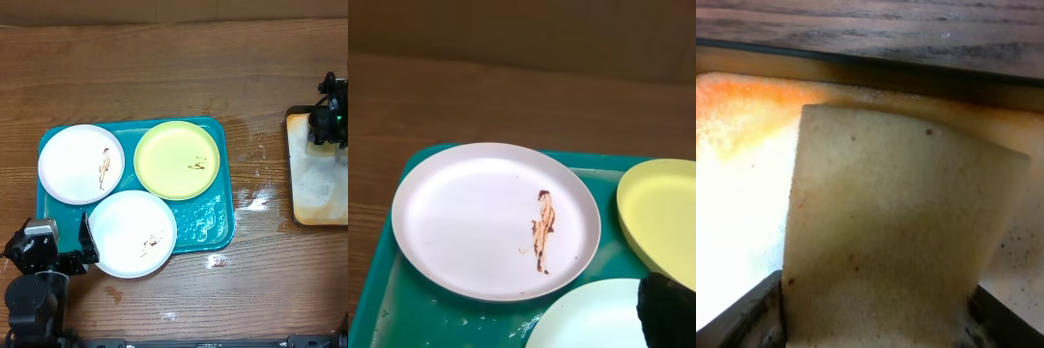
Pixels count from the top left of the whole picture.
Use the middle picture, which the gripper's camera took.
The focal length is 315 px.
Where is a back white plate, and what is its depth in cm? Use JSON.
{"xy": [496, 217], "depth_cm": 29.5}
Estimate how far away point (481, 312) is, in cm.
22.9
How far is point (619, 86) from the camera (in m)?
0.549
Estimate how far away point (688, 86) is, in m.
0.567
